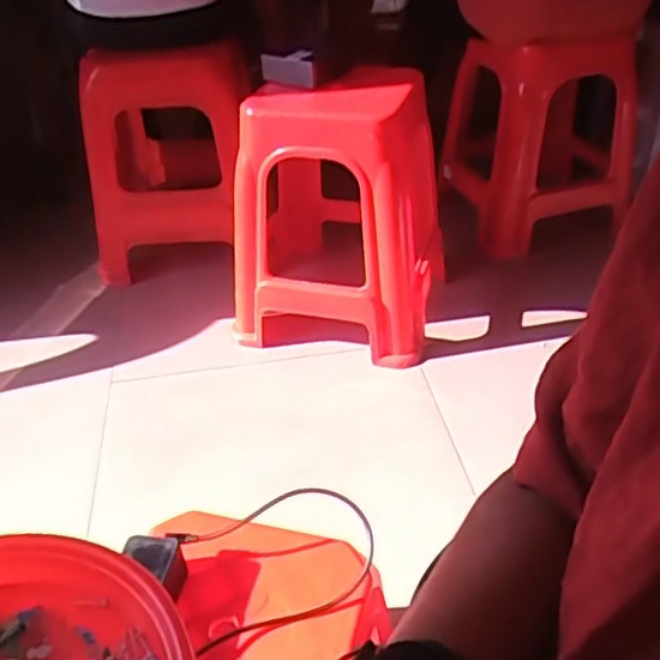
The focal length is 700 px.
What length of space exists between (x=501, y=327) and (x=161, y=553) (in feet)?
3.39

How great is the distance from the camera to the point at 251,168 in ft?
4.34

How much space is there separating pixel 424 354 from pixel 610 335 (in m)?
1.13

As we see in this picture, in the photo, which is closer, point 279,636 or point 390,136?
point 279,636

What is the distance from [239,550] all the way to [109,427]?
680 mm

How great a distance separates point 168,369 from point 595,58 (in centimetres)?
111.7

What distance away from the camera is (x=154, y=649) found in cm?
37.6

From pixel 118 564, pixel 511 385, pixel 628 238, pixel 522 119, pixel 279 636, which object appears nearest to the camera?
pixel 628 238

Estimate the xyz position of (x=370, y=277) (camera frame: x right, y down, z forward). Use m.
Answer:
(0.076, -0.099, 1.332)

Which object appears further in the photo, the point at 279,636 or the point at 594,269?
the point at 594,269

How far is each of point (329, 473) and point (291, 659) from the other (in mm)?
595

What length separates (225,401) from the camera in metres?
1.35

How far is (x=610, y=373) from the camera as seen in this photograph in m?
0.30

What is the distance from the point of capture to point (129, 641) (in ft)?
1.26

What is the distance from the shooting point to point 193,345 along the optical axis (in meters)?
1.48

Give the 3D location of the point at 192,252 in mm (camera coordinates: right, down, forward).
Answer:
(-337, -190, 1721)

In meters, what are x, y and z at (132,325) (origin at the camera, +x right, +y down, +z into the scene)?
(-0.447, -0.010, 1.586)

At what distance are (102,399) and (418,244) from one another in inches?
29.24

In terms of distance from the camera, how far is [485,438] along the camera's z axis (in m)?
1.23

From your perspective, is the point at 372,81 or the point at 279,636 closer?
the point at 279,636

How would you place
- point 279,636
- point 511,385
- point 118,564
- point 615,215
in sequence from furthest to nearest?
point 615,215
point 511,385
point 279,636
point 118,564

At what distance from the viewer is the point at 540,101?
1.59m

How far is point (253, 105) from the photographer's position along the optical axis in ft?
4.00
